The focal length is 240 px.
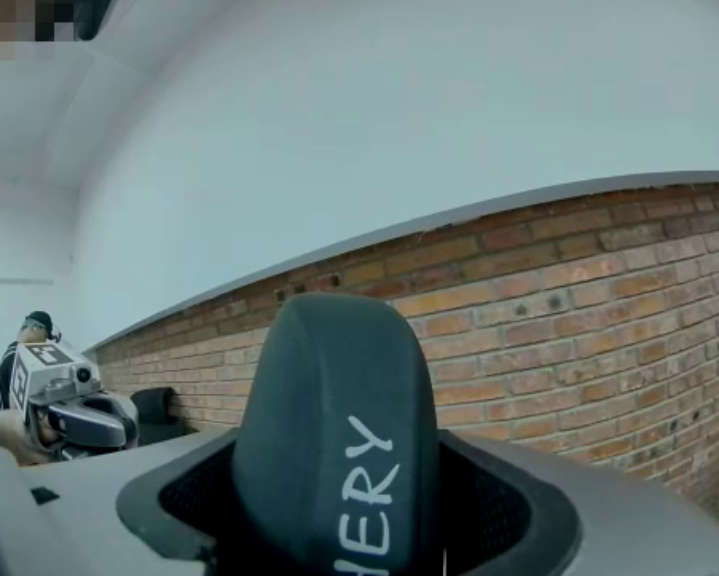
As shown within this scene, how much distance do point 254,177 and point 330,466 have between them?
0.732m

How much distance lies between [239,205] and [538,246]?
2.583ft

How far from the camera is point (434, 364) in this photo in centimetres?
58.0

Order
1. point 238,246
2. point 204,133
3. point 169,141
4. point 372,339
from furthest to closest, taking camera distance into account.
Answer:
point 169,141, point 204,133, point 238,246, point 372,339

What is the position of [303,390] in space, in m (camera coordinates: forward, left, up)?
(0.072, 0.018, -0.033)

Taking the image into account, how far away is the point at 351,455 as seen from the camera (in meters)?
0.059

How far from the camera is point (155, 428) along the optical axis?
79.9 centimetres

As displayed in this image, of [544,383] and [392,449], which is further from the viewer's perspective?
[544,383]

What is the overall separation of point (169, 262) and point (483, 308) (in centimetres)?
102.7

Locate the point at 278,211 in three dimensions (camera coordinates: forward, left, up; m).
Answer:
(0.587, 0.204, 0.199)

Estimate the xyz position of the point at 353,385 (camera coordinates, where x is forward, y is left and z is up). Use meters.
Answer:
(0.073, 0.002, -0.031)

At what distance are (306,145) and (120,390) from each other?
2.079 meters

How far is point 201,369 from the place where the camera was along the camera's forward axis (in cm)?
85.8

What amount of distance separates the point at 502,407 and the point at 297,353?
636mm

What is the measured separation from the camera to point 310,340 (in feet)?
0.277

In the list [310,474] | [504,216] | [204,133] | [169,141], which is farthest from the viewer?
[169,141]

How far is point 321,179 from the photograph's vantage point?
21.79 inches

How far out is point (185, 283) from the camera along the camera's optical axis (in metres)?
0.703

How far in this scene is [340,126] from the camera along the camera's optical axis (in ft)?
1.793

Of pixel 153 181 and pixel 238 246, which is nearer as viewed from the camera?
pixel 238 246

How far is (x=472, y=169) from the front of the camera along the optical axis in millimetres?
450

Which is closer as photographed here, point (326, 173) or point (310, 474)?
point (310, 474)

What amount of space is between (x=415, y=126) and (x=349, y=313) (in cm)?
55.4
